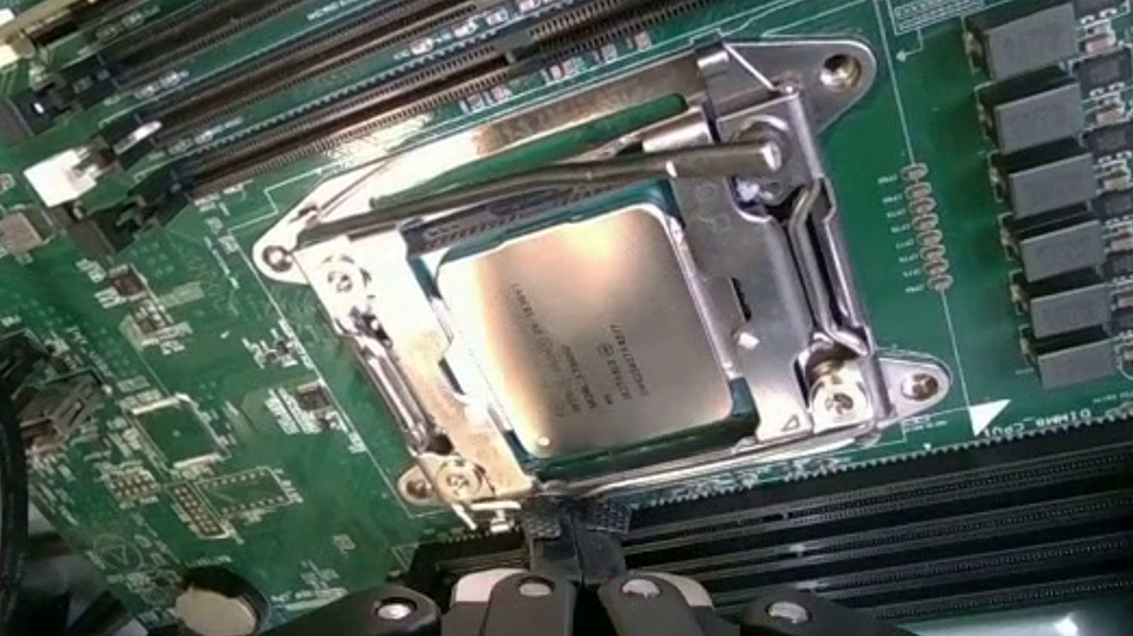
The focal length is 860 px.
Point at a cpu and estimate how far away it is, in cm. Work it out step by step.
Position in the image: (595, 333)
Opposite edges: (487, 381), (693, 299)
Span in pixels = sqrt((693 - 487)**2 + (381 - 299)**2) = 222 px
Actual span ~ 3.8 cm
Depth = focal length * actual span / span in pixels = 860 * 3.8 / 222 = 14.7 cm
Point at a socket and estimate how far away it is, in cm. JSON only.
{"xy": [799, 229], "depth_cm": 12.6}
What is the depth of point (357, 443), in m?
0.17
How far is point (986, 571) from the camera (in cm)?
15.5
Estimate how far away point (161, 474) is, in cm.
18.7
